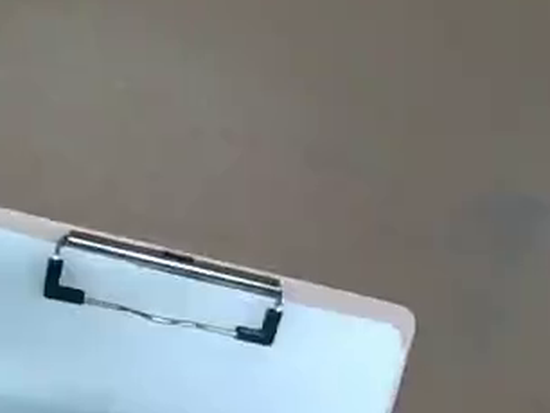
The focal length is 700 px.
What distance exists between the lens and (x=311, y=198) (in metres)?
0.296

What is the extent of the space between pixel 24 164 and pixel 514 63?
21.3 cm

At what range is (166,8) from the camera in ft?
0.905

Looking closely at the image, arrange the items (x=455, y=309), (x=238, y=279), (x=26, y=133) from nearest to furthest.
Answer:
(x=26, y=133) → (x=238, y=279) → (x=455, y=309)

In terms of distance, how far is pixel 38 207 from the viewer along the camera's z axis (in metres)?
0.263

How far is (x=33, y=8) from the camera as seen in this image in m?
0.261

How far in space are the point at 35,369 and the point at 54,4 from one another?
0.140m

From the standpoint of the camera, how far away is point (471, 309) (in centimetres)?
32.1

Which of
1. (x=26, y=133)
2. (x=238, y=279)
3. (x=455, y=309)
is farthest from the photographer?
(x=455, y=309)

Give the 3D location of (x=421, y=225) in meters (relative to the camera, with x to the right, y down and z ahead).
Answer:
(0.063, 0.009, 0.312)

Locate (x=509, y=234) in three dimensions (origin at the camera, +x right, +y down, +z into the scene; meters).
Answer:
(0.104, 0.014, 0.325)

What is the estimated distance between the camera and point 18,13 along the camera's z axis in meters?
0.259

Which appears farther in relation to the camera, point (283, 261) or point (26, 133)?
point (283, 261)

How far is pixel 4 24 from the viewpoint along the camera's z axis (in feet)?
0.847

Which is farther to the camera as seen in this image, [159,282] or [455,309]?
[455,309]

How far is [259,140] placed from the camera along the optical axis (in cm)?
28.9

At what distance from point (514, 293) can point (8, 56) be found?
0.788ft

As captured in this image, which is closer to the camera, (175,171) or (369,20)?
(175,171)

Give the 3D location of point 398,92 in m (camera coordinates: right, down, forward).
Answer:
(0.051, -0.047, 0.306)

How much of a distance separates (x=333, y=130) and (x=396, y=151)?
0.098 feet

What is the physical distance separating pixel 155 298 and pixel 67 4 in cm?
11.7

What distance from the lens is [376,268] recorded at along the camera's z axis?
0.306 m

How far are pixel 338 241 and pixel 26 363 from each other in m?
0.138
